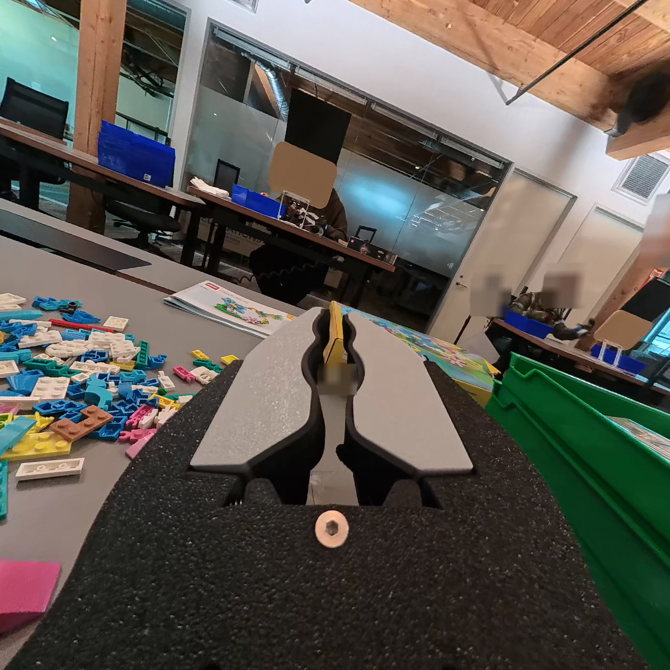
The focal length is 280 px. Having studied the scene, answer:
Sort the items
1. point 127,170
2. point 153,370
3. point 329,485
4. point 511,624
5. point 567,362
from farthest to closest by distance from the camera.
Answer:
point 567,362
point 127,170
point 153,370
point 329,485
point 511,624

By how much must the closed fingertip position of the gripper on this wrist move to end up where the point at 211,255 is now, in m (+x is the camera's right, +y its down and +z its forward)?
(-0.852, -0.539, 1.792)

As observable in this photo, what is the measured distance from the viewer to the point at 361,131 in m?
3.363

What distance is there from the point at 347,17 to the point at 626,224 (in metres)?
4.174

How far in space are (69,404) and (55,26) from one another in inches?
212.60

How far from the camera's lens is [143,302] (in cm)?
35.9

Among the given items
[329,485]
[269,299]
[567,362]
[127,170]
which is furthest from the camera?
[567,362]

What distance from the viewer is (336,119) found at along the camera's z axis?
132.0 centimetres

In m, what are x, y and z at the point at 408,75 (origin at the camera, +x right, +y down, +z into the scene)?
(0.808, -2.864, 3.108)

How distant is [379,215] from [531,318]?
2.187 m

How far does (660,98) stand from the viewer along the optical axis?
279.2 cm

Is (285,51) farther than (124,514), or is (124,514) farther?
(285,51)

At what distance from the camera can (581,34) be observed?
2733 millimetres

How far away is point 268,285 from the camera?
1.722 metres

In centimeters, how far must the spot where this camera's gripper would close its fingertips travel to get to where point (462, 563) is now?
11.0

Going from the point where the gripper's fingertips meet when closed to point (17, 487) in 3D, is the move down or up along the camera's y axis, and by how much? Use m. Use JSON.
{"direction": "down", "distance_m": 0.083}

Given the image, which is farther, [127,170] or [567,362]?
[567,362]

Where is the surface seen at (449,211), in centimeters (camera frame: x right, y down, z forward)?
(148.1, -159.8, 364.2)

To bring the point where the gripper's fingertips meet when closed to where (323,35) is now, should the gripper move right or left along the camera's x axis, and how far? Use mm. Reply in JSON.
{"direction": "left", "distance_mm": 121}

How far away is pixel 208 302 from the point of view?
415mm

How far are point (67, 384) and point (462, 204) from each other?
423.9cm

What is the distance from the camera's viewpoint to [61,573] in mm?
115

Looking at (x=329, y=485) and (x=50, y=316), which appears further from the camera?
(x=50, y=316)

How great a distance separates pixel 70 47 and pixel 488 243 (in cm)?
546.6

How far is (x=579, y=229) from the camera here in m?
3.664

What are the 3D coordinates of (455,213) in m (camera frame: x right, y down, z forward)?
(1.562, -1.580, 3.651)

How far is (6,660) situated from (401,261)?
405.4cm
